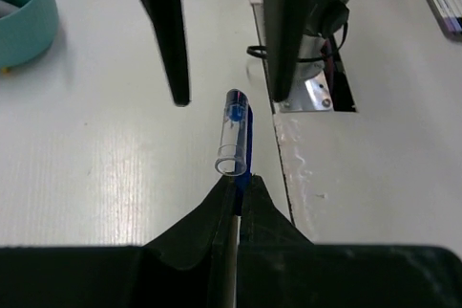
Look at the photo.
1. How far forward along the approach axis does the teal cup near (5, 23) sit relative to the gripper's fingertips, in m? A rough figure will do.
roughly 0.27 m
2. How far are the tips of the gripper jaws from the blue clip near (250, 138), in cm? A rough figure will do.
roughly 2 cm
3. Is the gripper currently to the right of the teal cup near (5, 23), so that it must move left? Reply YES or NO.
YES
